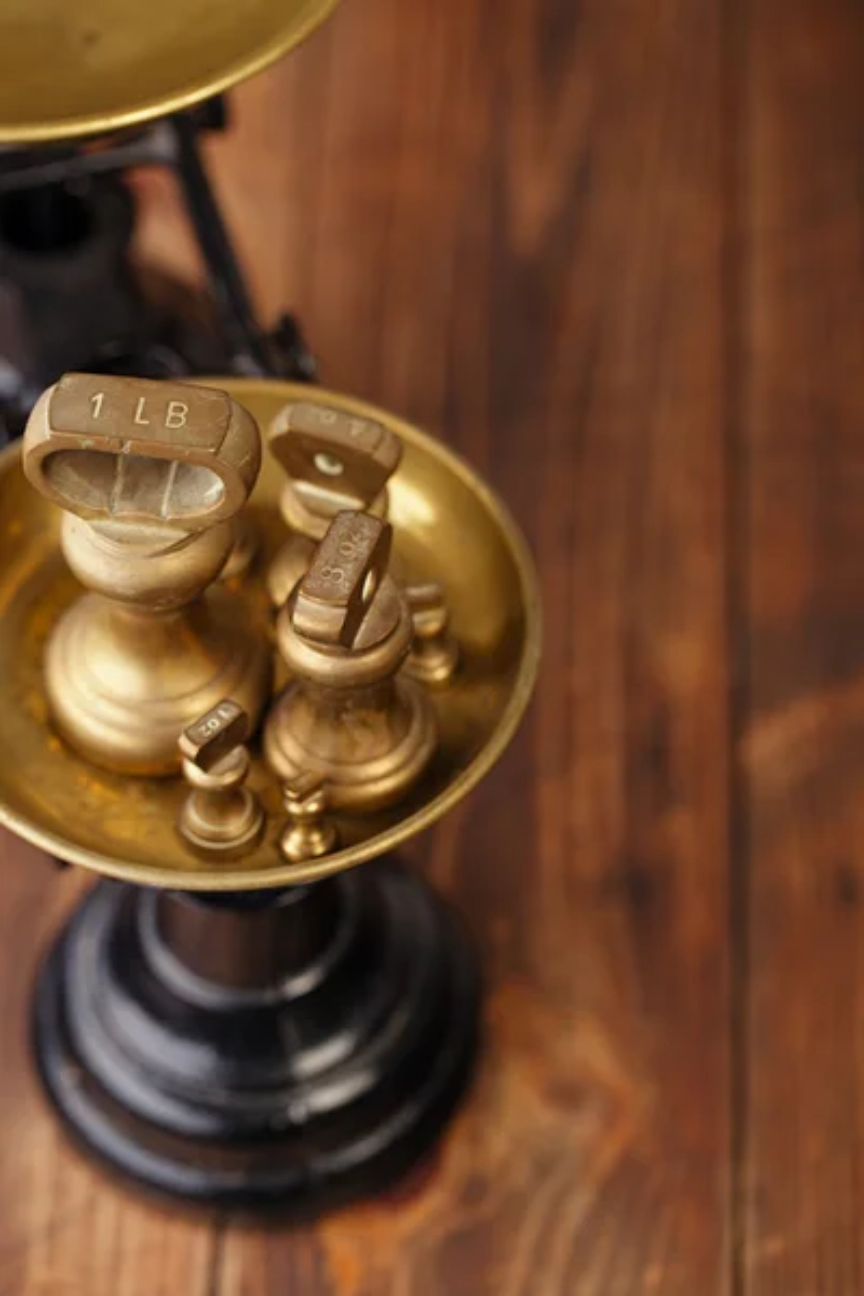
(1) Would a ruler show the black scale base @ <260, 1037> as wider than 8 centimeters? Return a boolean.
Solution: True
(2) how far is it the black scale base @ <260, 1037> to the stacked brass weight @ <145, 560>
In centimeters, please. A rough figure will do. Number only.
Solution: 20
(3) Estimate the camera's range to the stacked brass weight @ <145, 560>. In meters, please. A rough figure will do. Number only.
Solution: 0.58
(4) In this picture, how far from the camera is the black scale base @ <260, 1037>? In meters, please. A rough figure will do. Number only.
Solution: 0.74
